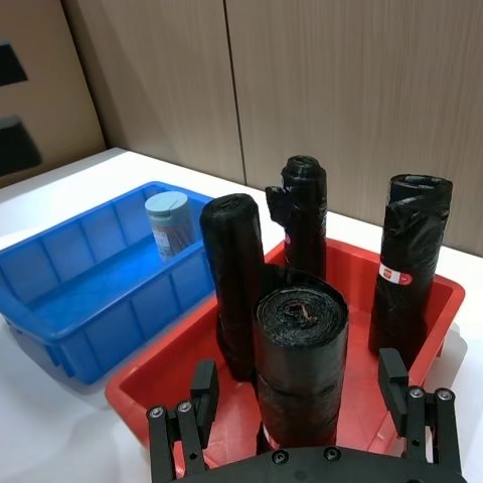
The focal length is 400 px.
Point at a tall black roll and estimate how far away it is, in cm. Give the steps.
Pixel: (417, 210)
Endpoints: (380, 265), (434, 274)
Apparent size = √((434 - 380)² + (274 - 265)²) = 55 px
Real size ≈ 4.2 cm
Depth = focal length · real size / apparent size = 400 · 4.2 / 55 = 30.5 cm
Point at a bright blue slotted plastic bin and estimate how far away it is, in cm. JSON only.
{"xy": [86, 287], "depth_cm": 46.0}
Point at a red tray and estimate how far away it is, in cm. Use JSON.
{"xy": [157, 377], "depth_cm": 29.2}
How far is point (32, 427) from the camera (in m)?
0.320
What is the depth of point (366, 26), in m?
0.435
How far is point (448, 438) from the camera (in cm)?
12.3
